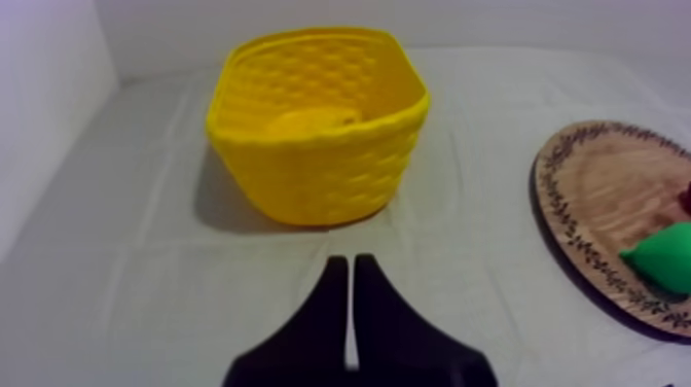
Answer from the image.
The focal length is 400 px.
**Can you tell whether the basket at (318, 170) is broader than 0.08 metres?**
yes

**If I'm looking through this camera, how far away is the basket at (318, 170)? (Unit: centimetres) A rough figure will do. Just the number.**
31

